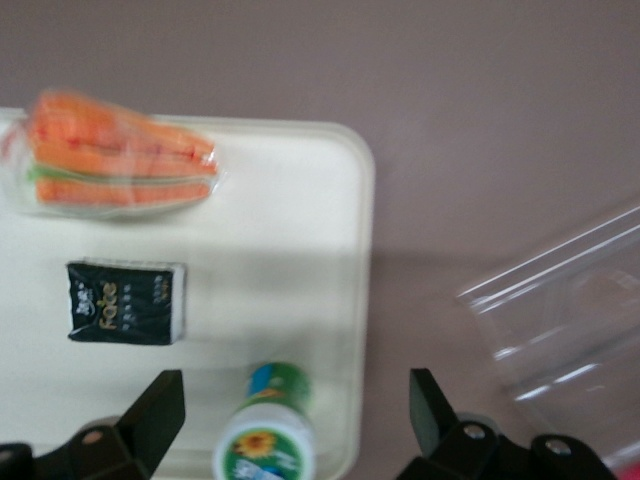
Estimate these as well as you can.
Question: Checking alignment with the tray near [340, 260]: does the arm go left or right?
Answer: right

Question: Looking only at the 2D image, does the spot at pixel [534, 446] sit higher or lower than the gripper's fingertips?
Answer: The spot at pixel [534, 446] is lower in the 2D image.

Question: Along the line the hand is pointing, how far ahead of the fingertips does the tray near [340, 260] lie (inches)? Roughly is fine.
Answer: Roughly 5 in ahead of the tips.

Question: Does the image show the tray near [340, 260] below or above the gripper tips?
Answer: The tray near [340, 260] appears above the gripper tips in the image.

